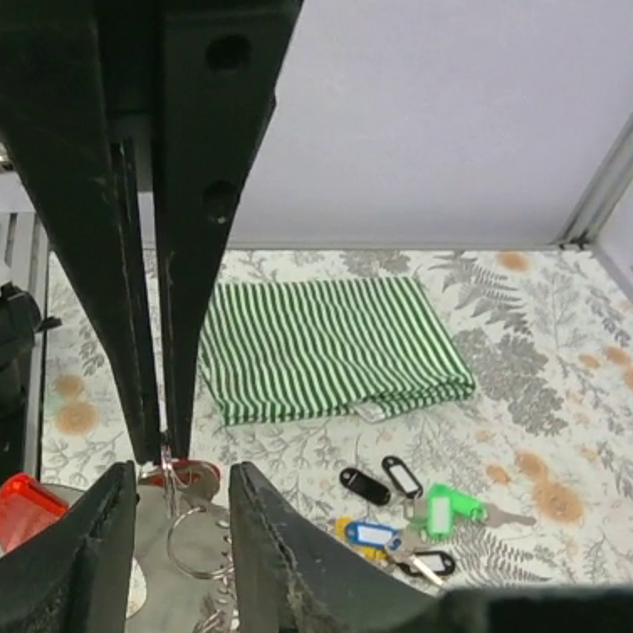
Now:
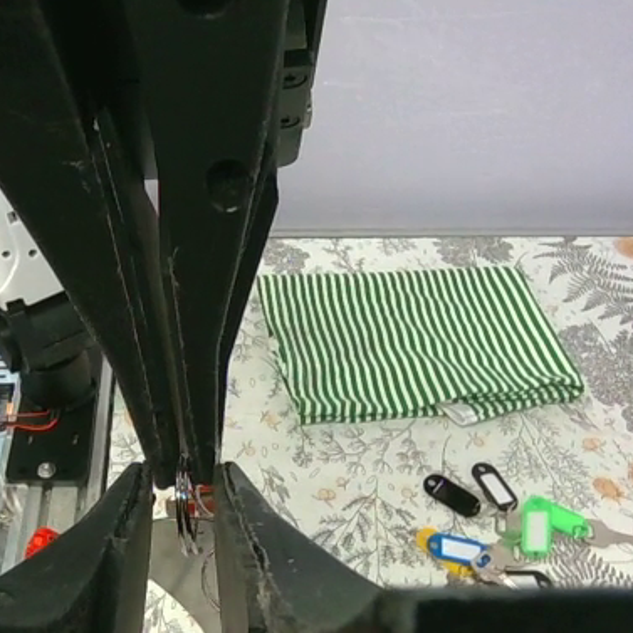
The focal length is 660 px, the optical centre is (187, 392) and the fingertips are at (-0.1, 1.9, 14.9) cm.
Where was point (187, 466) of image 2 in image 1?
[168, 440]
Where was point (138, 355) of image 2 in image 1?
[132, 343]
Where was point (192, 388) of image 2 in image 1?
[176, 374]
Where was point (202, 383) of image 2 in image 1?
[184, 370]
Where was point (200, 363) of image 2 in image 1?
[184, 352]
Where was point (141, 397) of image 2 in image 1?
[133, 379]
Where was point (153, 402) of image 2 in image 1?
[141, 384]
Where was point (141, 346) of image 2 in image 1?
[136, 335]
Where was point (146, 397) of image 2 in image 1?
[137, 379]
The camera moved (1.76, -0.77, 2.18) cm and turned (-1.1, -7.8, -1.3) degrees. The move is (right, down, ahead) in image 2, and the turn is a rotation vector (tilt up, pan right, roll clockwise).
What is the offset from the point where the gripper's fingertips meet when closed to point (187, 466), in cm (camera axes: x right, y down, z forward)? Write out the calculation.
Match in image 1: (168, 440)
Lens distortion: small
Without the rotation = (168, 440) rotated by (1.1, 7.8, 1.3) degrees = (257, 428)
Parallax in x = 257 - 187 = 70 px
Pixels from centre = 257 - 187 = 70 px
Depth = (focal length · move right - pixels from centre · move ahead) / parallax = (660 · 1.76 - 70 · 2.18) / 70 = (1161.6 - 152.6) / 70 = 1009 / 70 = 14.4 cm
Right of the camera = (x - centre x) · depth / focal length = (187 - 187) · 14.4 / 660 = 0.0 cm
Down from the camera = (y - centre y) · depth / focal length = (466 - 392) · 14.4 / 660 = 1.6 cm
From the fingertips = (right, down, depth) - fingertips = (0.0, 1.6, 14.4) - (-0.1, 1.9, 14.9) = (0.1, -0.3, -0.5) cm
Between the fingers? yes
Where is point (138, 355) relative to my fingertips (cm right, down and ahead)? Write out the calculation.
Match in image 1: (132, 343)
Lens distortion: small
Without the rotation = (132, 343) rotated by (1.1, 7.8, 1.3) degrees = (223, 330)
Parallax in x = 223 - 138 = 85 px
Pixels from centre = 223 - 187 = 36 px
Depth = (focal length · move right - pixels from centre · move ahead) / parallax = (660 · 1.76 - 36 · 2.18) / 85 = (1161.6 - 78.48) / 85 = 1083.12 / 85 = 12.7 cm
Right of the camera = (x - centre x) · depth / focal length = (138 - 187) · 12.7 / 660 = -0.9 cm
Down from the camera = (y - centre y) · depth / focal length = (355 - 392) · 12.7 / 660 = -0.7 cm
From the fingertips = (right, down, depth) - fingertips = (-0.9, -0.7, 12.7) - (-0.1, 1.9, 14.9) = (-0.8, -2.6, -2.2) cm
Between the fingers? no
